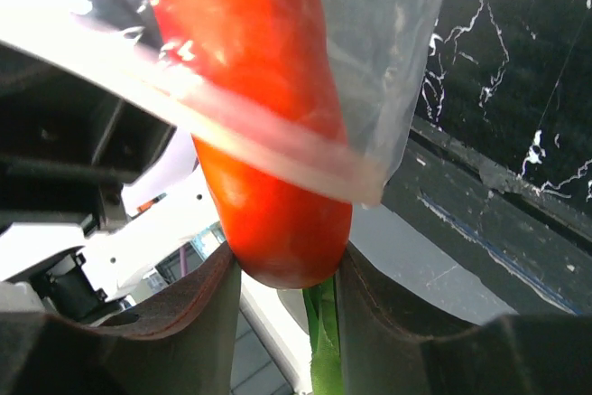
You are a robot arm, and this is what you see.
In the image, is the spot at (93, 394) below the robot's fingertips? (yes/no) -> yes
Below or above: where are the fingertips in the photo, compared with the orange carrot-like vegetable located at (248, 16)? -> below
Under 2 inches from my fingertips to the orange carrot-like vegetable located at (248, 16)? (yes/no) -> no
